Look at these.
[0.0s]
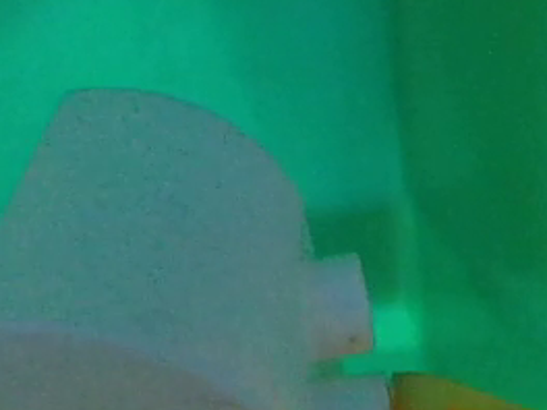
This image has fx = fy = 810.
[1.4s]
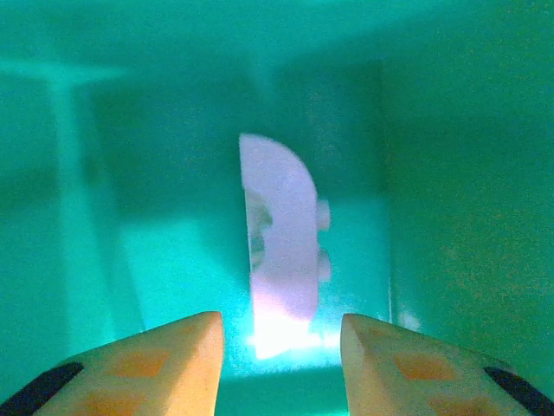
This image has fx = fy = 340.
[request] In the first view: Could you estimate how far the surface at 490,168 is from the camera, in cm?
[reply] It's 12.4 cm away.
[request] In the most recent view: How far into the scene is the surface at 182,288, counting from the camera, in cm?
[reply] 12.6 cm or so.
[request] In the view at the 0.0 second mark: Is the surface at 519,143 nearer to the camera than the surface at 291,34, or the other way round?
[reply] The surface at 519,143.
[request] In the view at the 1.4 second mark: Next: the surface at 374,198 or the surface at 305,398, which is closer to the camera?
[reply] It's the surface at 374,198.
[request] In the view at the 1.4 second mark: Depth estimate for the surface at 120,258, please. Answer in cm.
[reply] 11.9 cm or so.
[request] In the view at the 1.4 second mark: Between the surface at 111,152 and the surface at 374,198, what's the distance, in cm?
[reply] It's about 9.2 cm.
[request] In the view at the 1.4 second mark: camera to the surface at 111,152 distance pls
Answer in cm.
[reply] Close to 11.0 cm.
